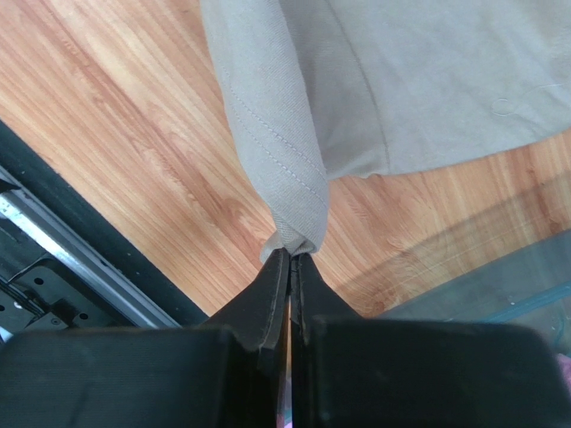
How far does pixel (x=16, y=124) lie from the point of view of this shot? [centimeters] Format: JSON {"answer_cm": 22.5}
